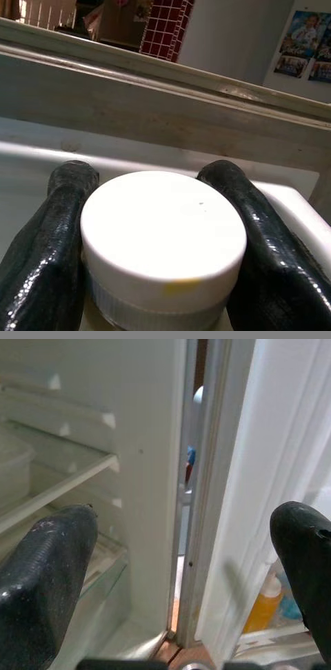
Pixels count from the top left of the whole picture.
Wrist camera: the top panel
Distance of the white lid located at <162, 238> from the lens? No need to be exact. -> About 6 cm
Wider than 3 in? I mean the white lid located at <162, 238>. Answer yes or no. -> No
